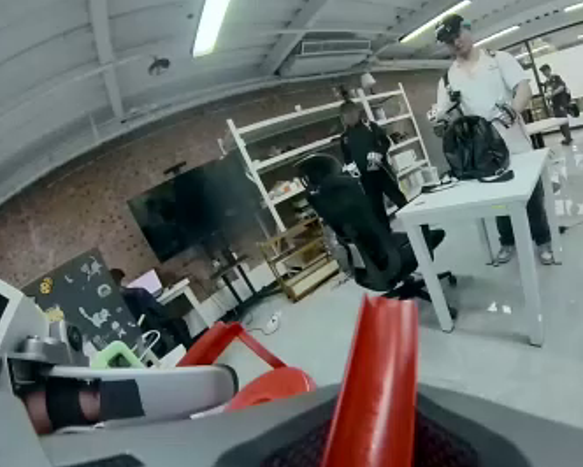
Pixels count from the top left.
Please determine whether the spot at pixel x=250, y=132 is closer to the camera than the spot at pixel x=355, y=90.
1: No
2: Yes
-> 2: Yes
what depth is the spot at pixel x=257, y=248 at
1: 15.98 metres
2: 7.46 metres
3: 34.24 metres
4: 3.48 metres
-> 4: 3.48 metres
Does the spot at pixel x=339, y=323 lie beyond 5 metres of the camera?
1: Yes
2: No
-> 2: No
For this image, determine the depth of the spot at pixel x=534, y=160.
1: 0.50 metres
2: 0.86 metres
-> 2: 0.86 metres
Seen from the camera, which is farther off, the spot at pixel x=327, y=287 or the spot at pixel x=568, y=341?
1: the spot at pixel x=568, y=341
2: the spot at pixel x=327, y=287
-> 2: the spot at pixel x=327, y=287
